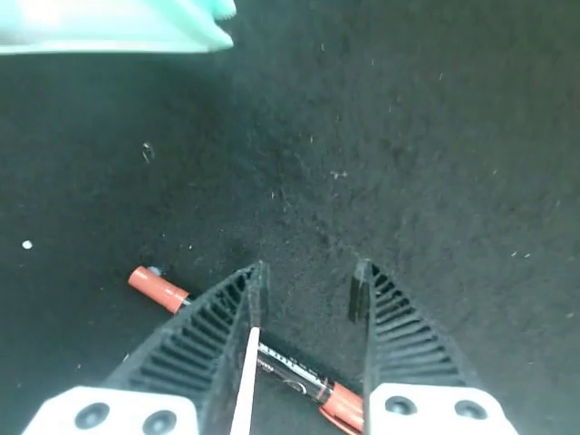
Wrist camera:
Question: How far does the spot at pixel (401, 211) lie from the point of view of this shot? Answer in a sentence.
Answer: From the lens, the spot at pixel (401, 211) is about 19.9 cm away.

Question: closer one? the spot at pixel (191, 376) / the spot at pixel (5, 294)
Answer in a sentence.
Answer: Depth-wise, of the spot at pixel (191, 376) and the spot at pixel (5, 294), the nearer is the spot at pixel (191, 376).

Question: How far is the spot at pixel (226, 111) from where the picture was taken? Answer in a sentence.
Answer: The spot at pixel (226, 111) sits 19.3 cm from the camera.

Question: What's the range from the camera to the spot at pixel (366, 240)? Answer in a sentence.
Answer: The spot at pixel (366, 240) is at a depth of 19.7 cm.

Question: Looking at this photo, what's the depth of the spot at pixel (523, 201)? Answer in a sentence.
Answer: From the viewpoint of this photo, the spot at pixel (523, 201) is 20.4 cm away.

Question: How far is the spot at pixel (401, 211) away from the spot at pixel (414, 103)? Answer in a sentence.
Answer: A string stretched from the spot at pixel (401, 211) to the spot at pixel (414, 103) would measure 5.4 cm.

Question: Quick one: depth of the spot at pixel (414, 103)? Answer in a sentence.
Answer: The spot at pixel (414, 103) is at a depth of 20.3 cm.

